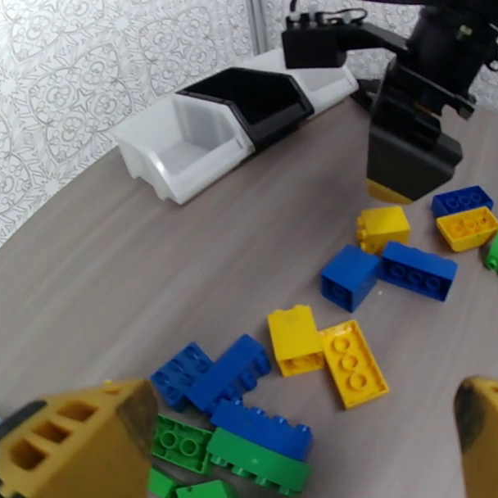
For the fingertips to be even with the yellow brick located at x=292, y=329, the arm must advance 0.121 meters.
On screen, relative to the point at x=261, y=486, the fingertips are higher.
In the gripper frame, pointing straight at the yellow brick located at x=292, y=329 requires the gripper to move down.
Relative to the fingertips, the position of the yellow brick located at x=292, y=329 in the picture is higher.
